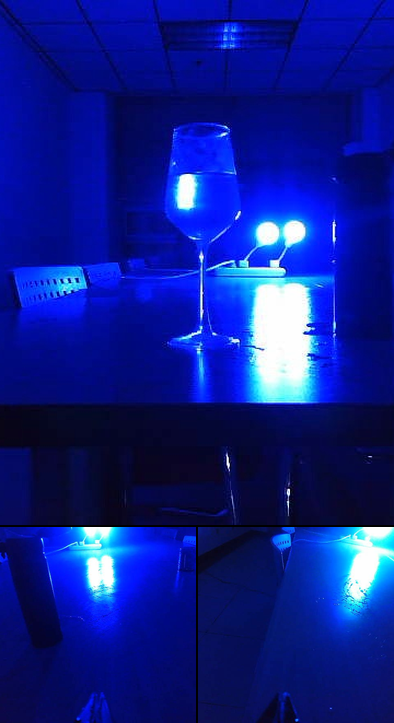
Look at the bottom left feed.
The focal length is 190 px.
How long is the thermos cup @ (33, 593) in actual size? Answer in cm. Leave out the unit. 20.4
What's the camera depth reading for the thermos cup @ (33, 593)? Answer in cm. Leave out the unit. 32.9
